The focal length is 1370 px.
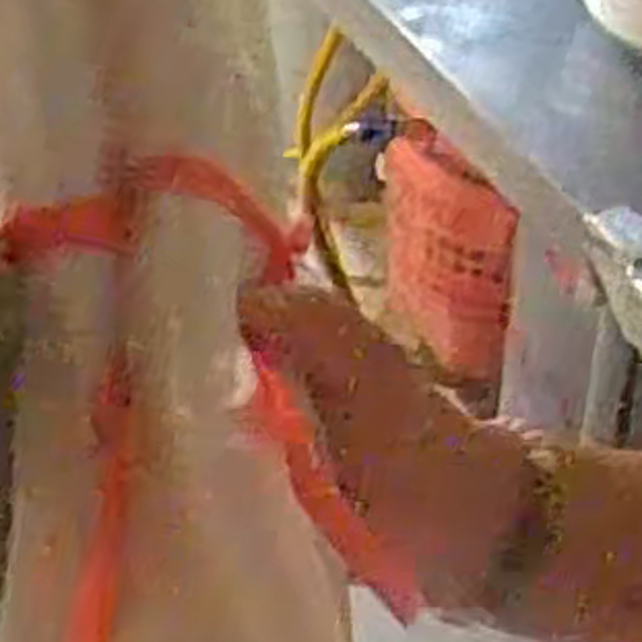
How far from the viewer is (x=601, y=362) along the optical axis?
1025mm

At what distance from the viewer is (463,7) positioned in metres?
1.122

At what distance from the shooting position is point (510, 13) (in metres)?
1.126

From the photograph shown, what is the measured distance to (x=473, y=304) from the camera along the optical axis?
1689 mm

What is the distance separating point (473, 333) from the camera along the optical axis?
5.598ft

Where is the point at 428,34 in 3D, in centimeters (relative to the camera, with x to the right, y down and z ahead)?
(8.9, -23.7, 112.4)

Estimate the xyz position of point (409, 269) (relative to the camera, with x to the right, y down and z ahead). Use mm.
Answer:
(110, -64, 1687)

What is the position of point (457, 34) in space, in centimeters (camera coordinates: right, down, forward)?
(11.3, -23.7, 112.6)

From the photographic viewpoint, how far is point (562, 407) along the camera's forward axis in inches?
53.41

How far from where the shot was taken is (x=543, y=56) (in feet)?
3.766

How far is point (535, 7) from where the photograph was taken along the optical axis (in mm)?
1128

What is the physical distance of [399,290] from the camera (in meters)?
1.698
